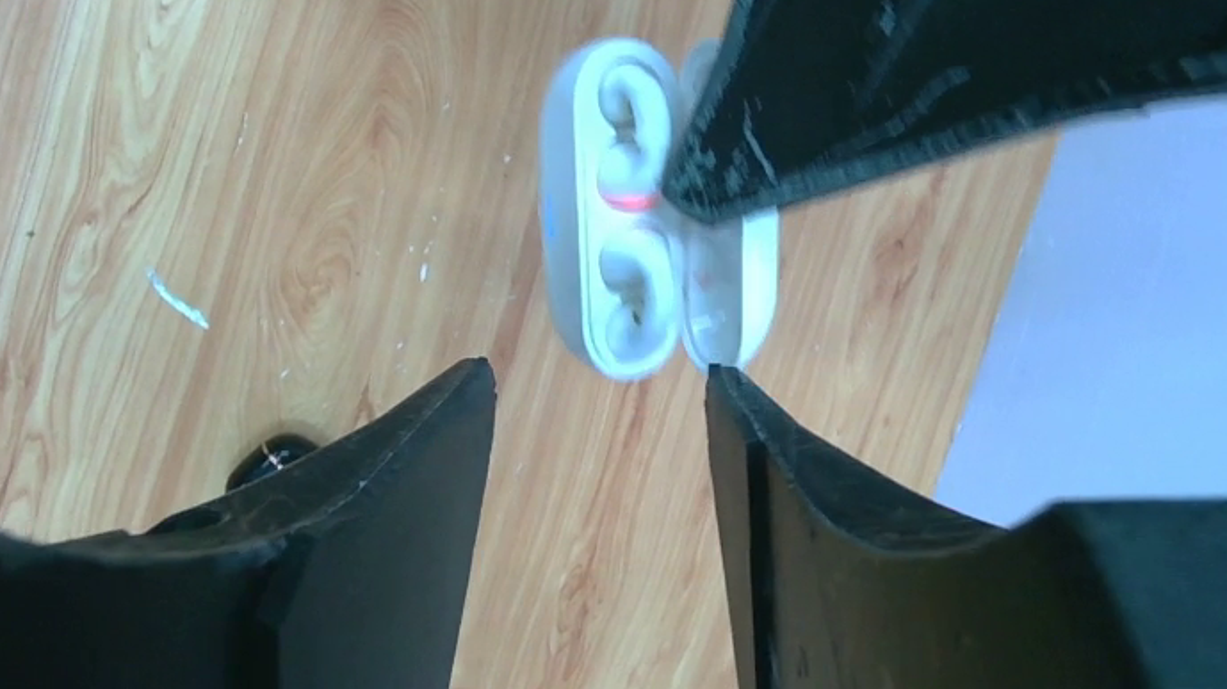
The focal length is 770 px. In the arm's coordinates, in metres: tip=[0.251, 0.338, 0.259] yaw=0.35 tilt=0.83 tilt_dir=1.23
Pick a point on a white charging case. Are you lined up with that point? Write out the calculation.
White charging case: at (661, 280)
Where the gripper would land if lowered straight down: (586, 374)
Offset right in the image ≈ 0.013 m
Offset up in the image ≈ 0.019 m
Image right, in the arm's axes = (cos(yaw), sin(yaw)) = (cos(0.35), sin(0.35)) = (0.939, 0.343)
Image up, in the arm's axes = (-sin(yaw), cos(yaw)) = (-0.343, 0.939)
Move = offset right × image right + offset up × image up = 0.013 × (0.939, 0.343) + 0.019 × (-0.343, 0.939) = (0.006, 0.022) m
New position = tip + move = (0.251, 0.338) + (0.006, 0.022) = (0.257, 0.360) m
Length of the move = √(0.006² + 0.022²) = 0.023 m
Lined up (within 0.02 m)? 0.023 ≥ 0.02, so no
